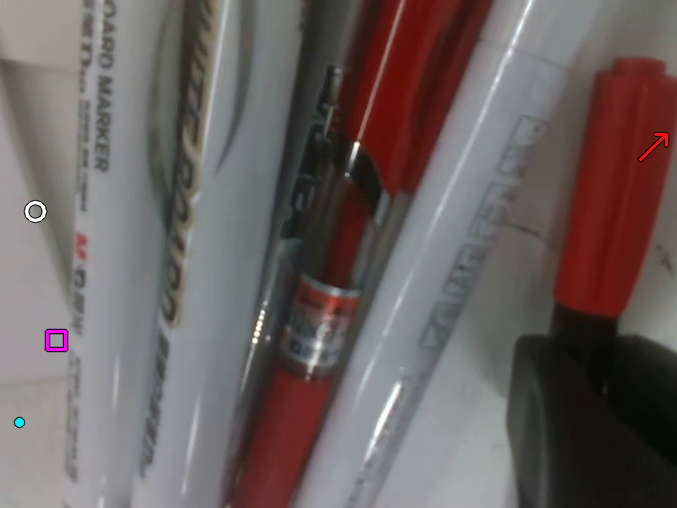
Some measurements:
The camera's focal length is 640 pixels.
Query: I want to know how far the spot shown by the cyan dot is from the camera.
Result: 13.9cm
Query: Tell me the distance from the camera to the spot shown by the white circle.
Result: 11.8cm
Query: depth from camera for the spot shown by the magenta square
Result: 12.8cm
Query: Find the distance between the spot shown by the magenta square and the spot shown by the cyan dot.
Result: 2.5cm
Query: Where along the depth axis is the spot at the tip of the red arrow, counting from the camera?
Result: 9.8cm
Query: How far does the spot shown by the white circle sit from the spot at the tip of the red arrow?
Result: 10.7cm
